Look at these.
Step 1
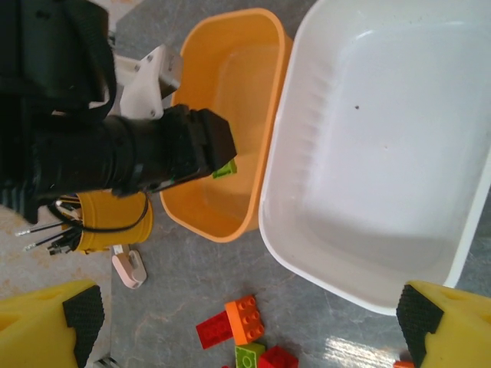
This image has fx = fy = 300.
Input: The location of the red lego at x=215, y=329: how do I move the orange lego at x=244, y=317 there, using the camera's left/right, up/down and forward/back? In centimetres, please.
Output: left 3.7, then down 3.3, then forward 3.8
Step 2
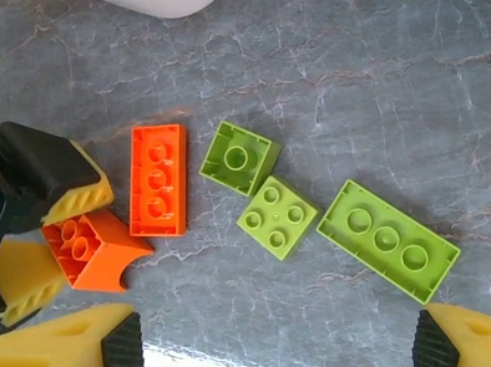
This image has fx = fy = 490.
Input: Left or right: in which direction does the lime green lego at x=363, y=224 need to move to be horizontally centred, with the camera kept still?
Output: left
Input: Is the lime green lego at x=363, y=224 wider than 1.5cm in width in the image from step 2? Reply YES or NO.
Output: YES
